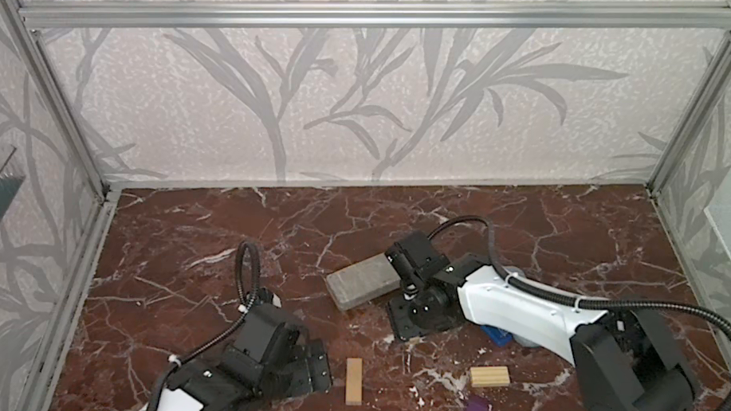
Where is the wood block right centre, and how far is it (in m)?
(481, 375), 0.958 m
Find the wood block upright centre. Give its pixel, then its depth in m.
(355, 390), 0.940 m
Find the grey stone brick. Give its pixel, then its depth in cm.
(376, 275), 105.4 cm
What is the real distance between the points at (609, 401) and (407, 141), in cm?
76.5
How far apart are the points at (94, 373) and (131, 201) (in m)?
0.397
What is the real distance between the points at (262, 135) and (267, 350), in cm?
64.5
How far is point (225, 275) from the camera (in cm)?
109.7
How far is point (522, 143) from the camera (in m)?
1.218
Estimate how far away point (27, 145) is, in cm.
103.2
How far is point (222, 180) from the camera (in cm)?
128.0
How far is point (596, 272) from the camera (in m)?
1.106
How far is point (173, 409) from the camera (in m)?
0.560
